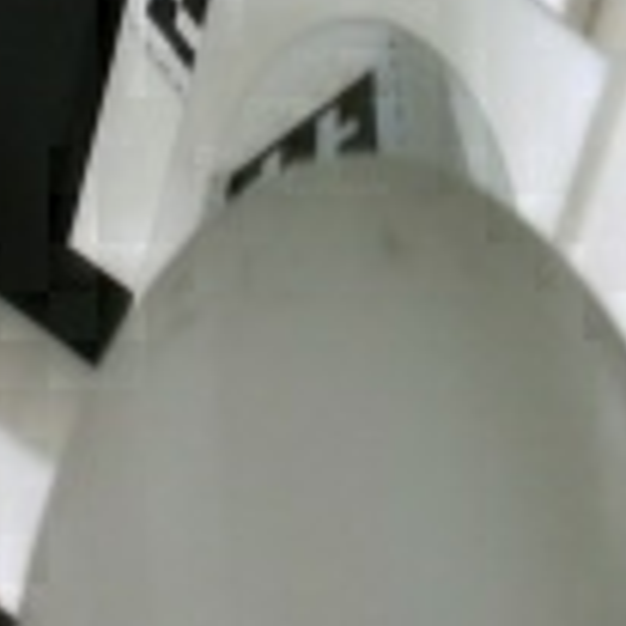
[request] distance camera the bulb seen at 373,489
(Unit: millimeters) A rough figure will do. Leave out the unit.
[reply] 72
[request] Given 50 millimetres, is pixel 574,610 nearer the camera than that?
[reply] no
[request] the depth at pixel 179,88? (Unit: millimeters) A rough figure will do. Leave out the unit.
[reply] 184
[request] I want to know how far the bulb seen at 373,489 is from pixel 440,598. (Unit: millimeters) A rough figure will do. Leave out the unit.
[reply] 7
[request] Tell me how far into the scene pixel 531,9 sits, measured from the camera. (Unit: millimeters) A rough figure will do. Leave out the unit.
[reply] 135
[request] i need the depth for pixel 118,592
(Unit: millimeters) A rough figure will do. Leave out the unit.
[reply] 76
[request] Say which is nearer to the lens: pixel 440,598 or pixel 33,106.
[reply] pixel 440,598
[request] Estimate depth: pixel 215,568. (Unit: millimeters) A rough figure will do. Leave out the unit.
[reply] 72
